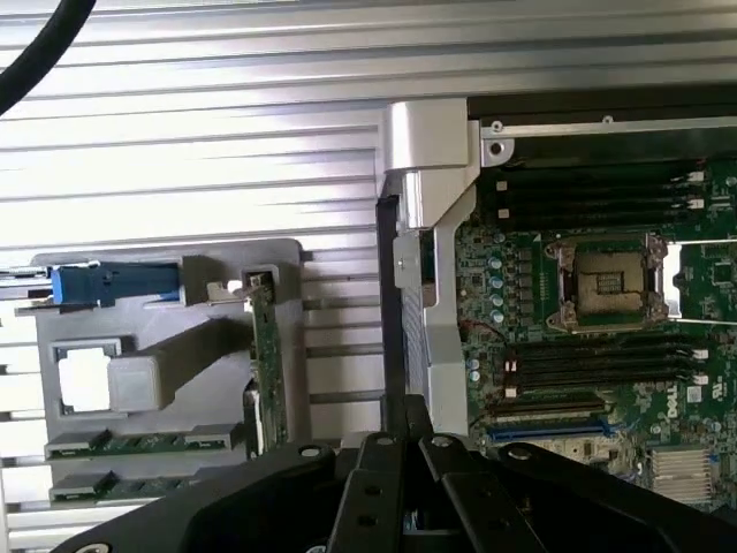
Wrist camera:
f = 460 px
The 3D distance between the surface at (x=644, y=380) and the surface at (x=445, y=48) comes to 12.3 in.
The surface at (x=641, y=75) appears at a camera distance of 14.3 in.
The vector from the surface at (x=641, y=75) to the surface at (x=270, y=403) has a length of 15.2 in.
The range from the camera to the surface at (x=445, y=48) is 14.3 in.
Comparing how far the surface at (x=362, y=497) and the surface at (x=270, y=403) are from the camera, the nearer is the surface at (x=362, y=497).
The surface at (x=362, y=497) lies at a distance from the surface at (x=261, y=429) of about 9.2 in.
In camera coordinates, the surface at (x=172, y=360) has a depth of 9.8 in.
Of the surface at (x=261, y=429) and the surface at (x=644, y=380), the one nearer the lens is the surface at (x=261, y=429).
